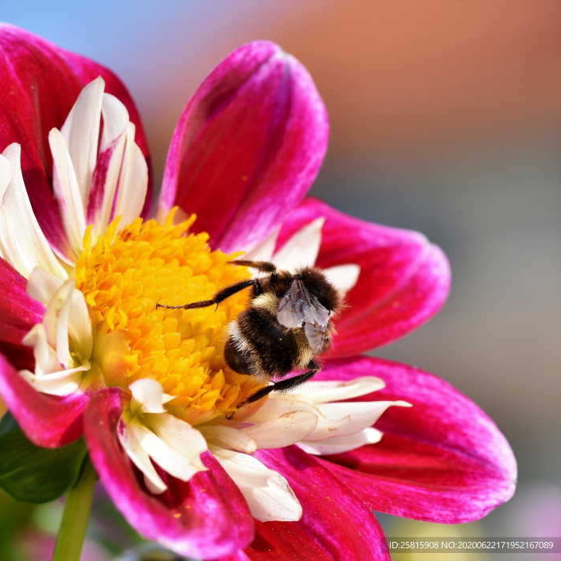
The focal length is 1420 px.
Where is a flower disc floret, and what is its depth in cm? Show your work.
Location: (165, 333)
Opposite edges: (115, 222), (221, 414)
Size in the image = sqrt((221 - 115)^2 + (414 - 222)^2) = 219 px
True size ≈ 2.6 cm
Depth = focal length * true size / size in the image = 1420 * 2.6 / 219 = 16.9 cm
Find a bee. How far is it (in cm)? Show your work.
Location: (277, 325)
Opposite edges: (243, 403), (318, 270)
Size in the image = sqrt((318 - 243)^2 + (403 - 270)^2) = 153 px
True size ≈ 1.8 cm
Depth = focal length * true size / size in the image = 1420 * 1.8 / 153 = 16.7 cm
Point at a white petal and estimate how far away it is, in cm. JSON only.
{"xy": [19, 219], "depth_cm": 15.5}
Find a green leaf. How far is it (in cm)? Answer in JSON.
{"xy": [30, 464], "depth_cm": 14.5}
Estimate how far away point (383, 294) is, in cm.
19.4
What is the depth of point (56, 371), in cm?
15.2
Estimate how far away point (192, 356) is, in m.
0.165
